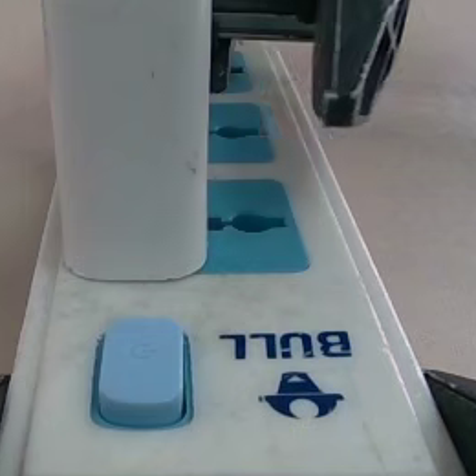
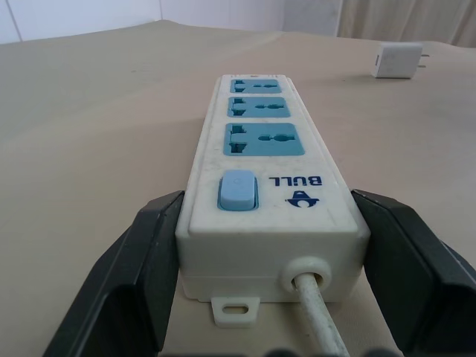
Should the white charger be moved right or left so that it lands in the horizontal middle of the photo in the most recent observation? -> Left
